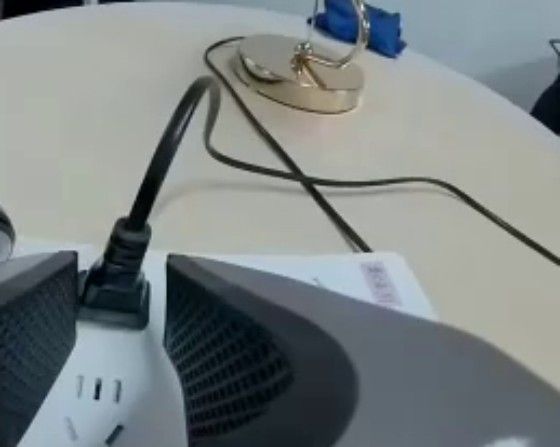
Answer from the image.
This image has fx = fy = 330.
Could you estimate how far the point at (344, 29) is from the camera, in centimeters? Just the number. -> 49.9
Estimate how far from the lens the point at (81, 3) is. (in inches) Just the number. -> 39.0
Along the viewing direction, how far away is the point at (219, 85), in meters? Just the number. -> 0.308
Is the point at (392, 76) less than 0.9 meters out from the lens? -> yes
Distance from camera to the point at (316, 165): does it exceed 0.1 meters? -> yes
